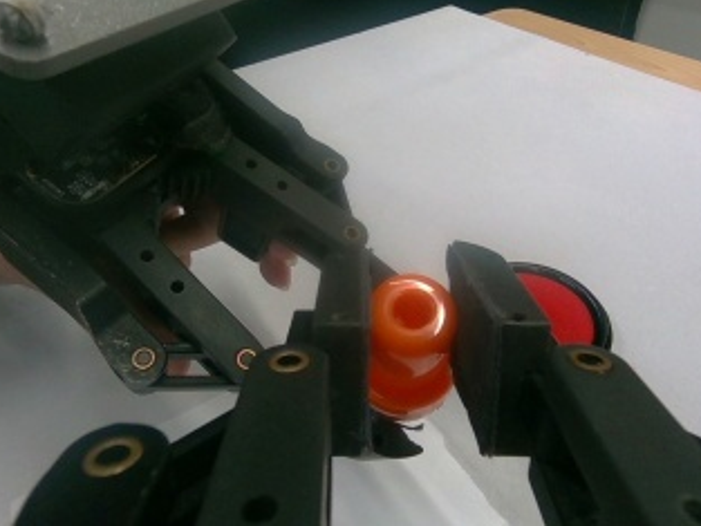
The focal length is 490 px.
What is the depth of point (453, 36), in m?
0.487
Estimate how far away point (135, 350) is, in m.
0.104
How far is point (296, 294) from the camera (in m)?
0.250
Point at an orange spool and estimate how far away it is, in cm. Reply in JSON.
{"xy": [410, 303], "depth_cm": 9.3}
